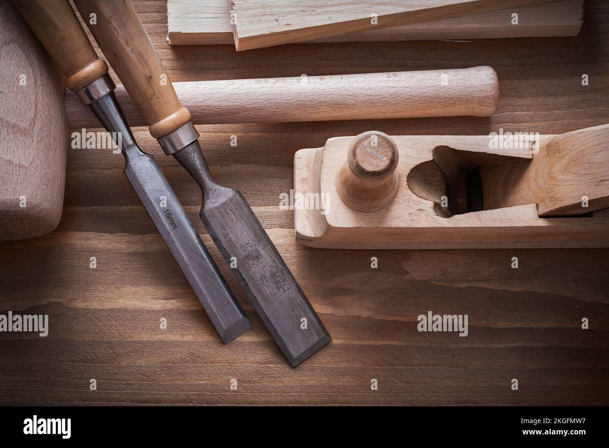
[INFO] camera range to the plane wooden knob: 34 centimetres
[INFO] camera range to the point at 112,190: 42 centimetres
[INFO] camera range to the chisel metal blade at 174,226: 39 centimetres
